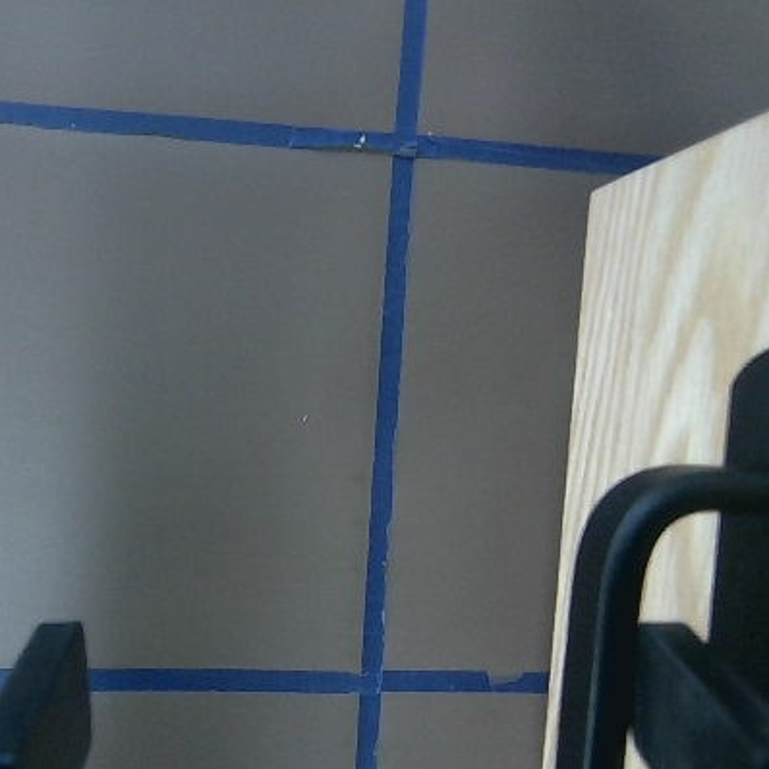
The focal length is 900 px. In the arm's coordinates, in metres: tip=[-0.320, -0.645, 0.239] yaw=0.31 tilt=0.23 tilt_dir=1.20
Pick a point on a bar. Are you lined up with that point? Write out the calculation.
Bar: pixel (605, 681)
Spot straight below the gripper: (255, 500)
Error right in the image ≈ 0.036 m
Error up in the image ≈ -0.002 m
Image right, in the arm's axes = (cos(yaw), sin(yaw)) = (cos(0.31), sin(0.31)) = (0.952, 0.305)
Image up, in the arm's axes = (-sin(yaw), cos(yaw)) = (-0.305, 0.952)
Move = error right × image right + error up × image up = 0.036 × (0.952, 0.305) + (-0.002) × (-0.305, 0.952) = (0.035, 0.009) m
Target = tip + move = (-0.320, -0.645) + (0.035, 0.009) = (-0.285, -0.636) m
Length of the move = √(0.035² + 0.009²) = 0.036 m
Lined up (within 0.02 m)? 0.036 ≥ 0.02, so no
